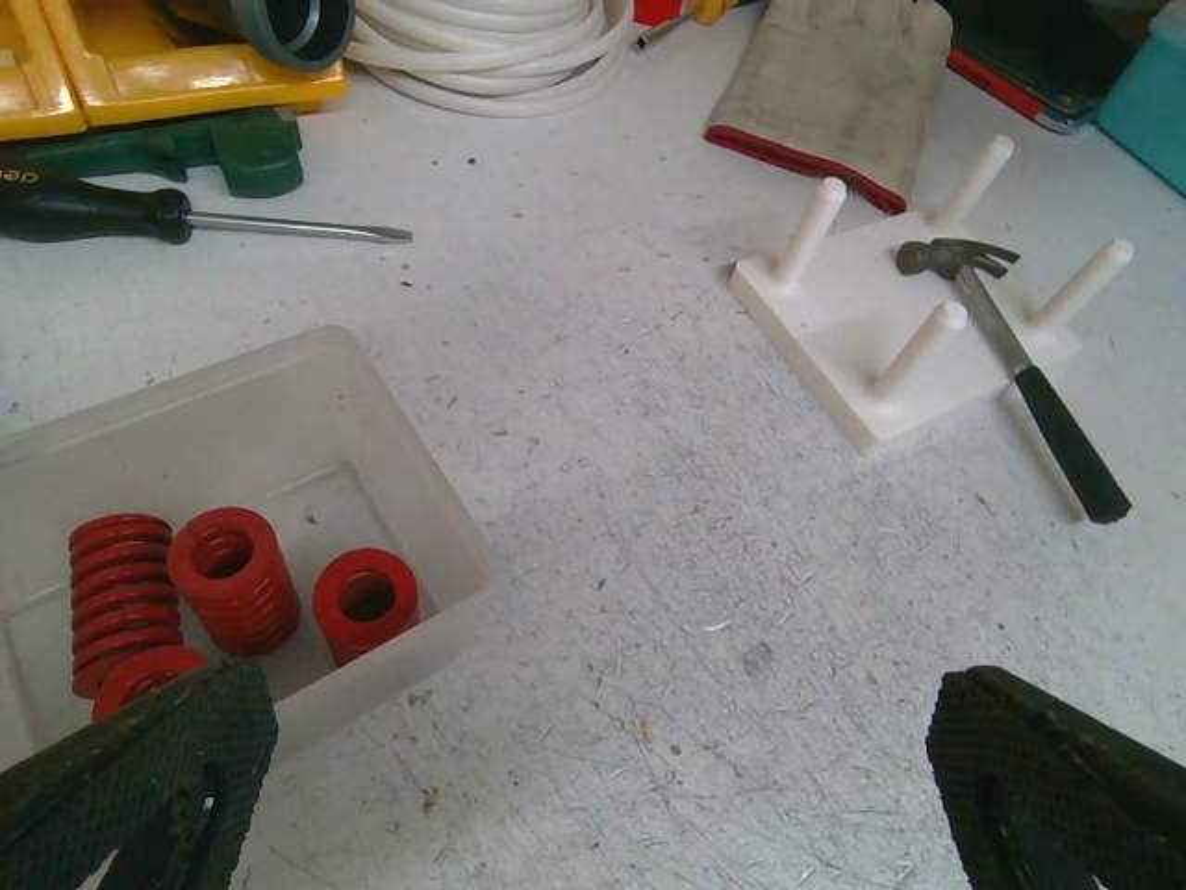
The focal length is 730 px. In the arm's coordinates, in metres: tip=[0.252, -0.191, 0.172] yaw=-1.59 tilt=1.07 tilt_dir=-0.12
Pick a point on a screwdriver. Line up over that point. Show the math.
Screwdriver: at (47, 204)
Spot straight below the gripper: (521, 852)
Offset right in the picture: about -0.219 m
Offset up in the picture: about 0.231 m
Picture right, in the arm's axes = (cos(yaw), sin(yaw)) = (cos(-1.59), sin(-1.59)) = (-0.019, -1.000)
Picture up, in the arm's axes = (-sin(yaw), cos(yaw)) = (1.000, -0.019)
Move = offset right * picture right + offset up * picture up = -0.219 * (-0.019, -1.000) + 0.231 * (1.000, -0.019) = (0.235, 0.215) m
Target = tip + move = (0.252, -0.191) + (0.235, 0.215) = (0.487, 0.024) m
Distance to move = sqrt(0.235^2 + 0.215^2) = 0.319 m
Lined up before the move (within 0.02 m)? 0.319 >= 0.02, so no
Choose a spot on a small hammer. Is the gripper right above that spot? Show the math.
Small hammer: at (953, 258)
Spot straight below the gripper: (521, 852)
Offset right in the picture: about 0.213 m
Offset up in the picture: about 0.286 m
Picture right, in the arm's axes = (cos(yaw), sin(yaw)) = (cos(-1.59), sin(-1.59)) = (-0.019, -1.000)
Picture up, in the arm's axes = (-sin(yaw), cos(yaw)) = (1.000, -0.019)
Move = offset right * picture right + offset up * picture up = 0.213 * (-0.019, -1.000) + 0.286 * (1.000, -0.019) = (0.282, -0.218) m
Target = tip + move = (0.252, -0.191) + (0.282, -0.218) = (0.534, -0.409) m
Distance to move = sqrt(0.282^2 + (-0.218)^2) = 0.356 m
Lined up (within 0.02 m)? 0.356 >= 0.02, so no
